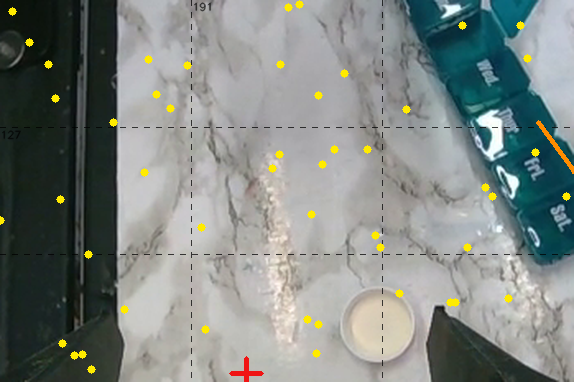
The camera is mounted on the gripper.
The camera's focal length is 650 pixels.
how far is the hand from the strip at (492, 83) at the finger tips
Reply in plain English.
0.241 meters.
